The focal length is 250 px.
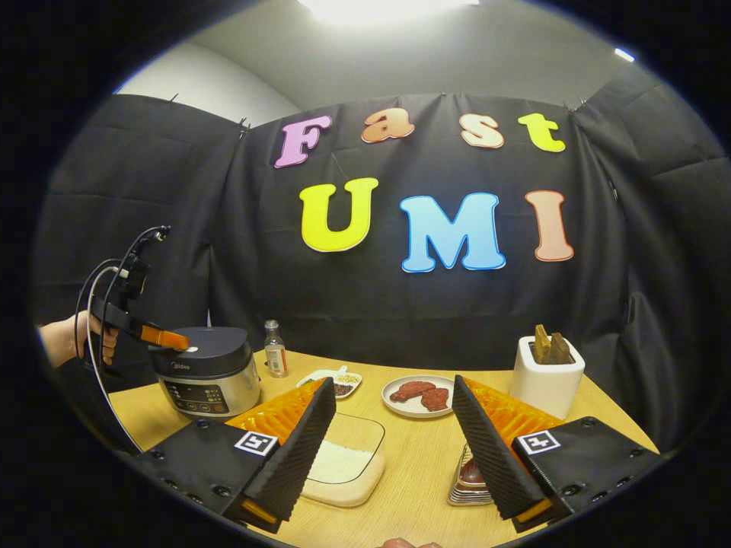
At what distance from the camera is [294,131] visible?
0.96m

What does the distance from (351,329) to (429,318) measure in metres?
0.28

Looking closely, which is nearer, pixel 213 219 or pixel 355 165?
pixel 355 165

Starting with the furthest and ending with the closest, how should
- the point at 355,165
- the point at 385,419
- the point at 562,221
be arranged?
the point at 355,165 > the point at 562,221 > the point at 385,419

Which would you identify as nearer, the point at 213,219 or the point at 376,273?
the point at 376,273

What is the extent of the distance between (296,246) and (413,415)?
0.76 meters

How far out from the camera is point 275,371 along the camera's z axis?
25.30 inches

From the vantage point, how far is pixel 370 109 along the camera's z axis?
888 millimetres

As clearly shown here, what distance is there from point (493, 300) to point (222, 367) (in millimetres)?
769

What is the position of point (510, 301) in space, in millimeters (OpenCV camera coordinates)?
(470, 102, 686)

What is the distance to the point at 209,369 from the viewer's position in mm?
341

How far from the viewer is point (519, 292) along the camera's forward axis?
2.228 ft

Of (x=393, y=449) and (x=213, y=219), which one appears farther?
(x=213, y=219)

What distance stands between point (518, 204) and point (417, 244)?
0.41 m

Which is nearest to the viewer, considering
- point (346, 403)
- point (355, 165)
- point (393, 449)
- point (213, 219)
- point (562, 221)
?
point (393, 449)

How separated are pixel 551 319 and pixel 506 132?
0.87m

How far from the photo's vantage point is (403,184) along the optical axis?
81.9 centimetres

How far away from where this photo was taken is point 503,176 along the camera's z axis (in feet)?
2.37

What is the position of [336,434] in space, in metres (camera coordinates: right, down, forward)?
(-0.067, 0.351, 0.373)

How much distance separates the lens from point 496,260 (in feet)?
2.33

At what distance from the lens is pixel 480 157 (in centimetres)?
75.2

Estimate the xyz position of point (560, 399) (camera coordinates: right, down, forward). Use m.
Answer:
(0.336, 0.255, 0.267)

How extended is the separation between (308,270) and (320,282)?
0.07 meters
